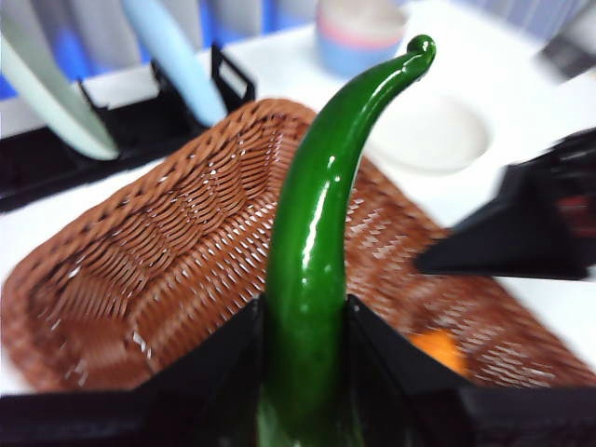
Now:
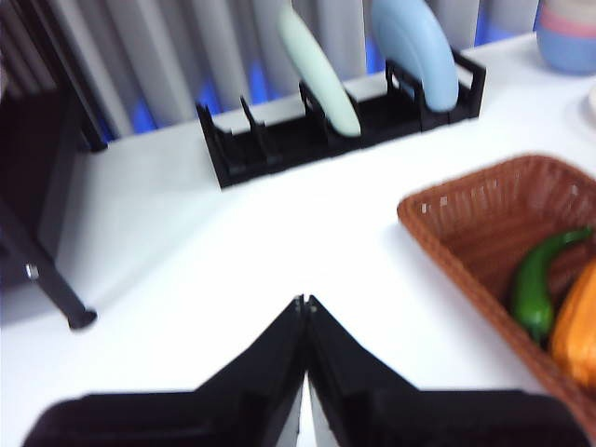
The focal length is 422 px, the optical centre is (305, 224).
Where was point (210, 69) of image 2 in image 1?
out of view
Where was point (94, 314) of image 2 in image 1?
out of view
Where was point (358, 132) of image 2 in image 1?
[114, 155]
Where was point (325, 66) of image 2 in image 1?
[44, 93]
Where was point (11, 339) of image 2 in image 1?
out of view
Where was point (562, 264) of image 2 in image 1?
hidden
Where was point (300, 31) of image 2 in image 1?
[1, 49]
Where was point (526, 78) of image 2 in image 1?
[305, 80]
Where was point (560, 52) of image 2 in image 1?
[333, 56]
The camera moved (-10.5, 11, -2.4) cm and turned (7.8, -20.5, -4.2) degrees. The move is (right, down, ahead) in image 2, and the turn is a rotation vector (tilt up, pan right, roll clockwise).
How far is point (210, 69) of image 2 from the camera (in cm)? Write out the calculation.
Match in image 1: out of view, so can't triangulate
Depth by eye ≈ 73.2 cm
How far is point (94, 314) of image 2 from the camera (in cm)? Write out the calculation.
Match in image 1: out of view, so can't triangulate
Depth by eye ≈ 44.5 cm
